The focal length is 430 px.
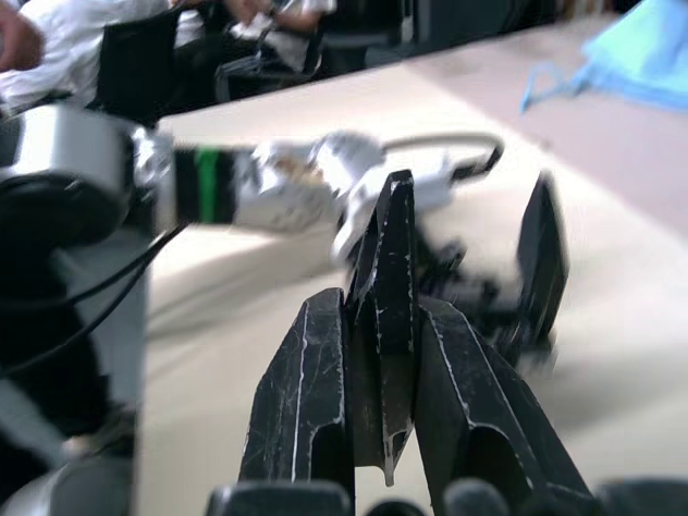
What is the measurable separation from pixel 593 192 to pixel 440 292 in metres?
0.24

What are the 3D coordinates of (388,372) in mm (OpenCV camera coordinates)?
(8, 20, 74)

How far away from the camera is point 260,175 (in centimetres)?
28.4

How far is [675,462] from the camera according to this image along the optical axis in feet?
0.65

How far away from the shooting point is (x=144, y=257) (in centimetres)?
33.4

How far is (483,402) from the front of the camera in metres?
0.06

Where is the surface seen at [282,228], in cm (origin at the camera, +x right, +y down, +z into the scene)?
(-4.5, -2.1, 30.5)

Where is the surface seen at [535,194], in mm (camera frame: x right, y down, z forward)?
(77, -26, 171)

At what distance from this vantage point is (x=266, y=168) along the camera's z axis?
285 millimetres

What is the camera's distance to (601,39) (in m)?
0.54

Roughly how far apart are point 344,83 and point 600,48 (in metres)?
0.36

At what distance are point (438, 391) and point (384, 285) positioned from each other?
2.0 cm

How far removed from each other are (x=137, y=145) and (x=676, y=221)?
0.40m

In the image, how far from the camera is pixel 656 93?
484 millimetres

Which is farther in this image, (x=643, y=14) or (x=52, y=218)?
(x=643, y=14)

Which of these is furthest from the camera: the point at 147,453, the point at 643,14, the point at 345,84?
the point at 345,84

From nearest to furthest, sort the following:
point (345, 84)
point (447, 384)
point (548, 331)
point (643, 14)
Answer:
point (447, 384), point (548, 331), point (643, 14), point (345, 84)

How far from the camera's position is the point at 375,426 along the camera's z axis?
0.265ft

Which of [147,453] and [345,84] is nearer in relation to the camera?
[147,453]

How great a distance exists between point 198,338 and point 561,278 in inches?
9.29

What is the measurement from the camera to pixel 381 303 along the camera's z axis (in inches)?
2.96

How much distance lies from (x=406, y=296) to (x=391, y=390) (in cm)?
1.7

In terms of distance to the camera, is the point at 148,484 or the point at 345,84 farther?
the point at 345,84
